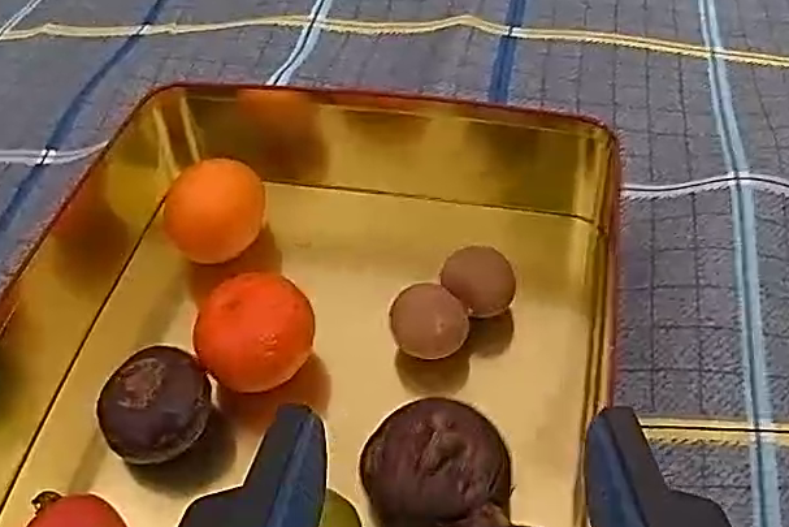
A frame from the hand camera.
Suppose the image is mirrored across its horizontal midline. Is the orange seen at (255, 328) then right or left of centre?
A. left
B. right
A

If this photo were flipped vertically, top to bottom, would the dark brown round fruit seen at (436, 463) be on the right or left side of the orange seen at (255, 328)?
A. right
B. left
A

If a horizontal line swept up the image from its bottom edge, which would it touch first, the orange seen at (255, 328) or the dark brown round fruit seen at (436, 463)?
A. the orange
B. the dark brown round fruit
B

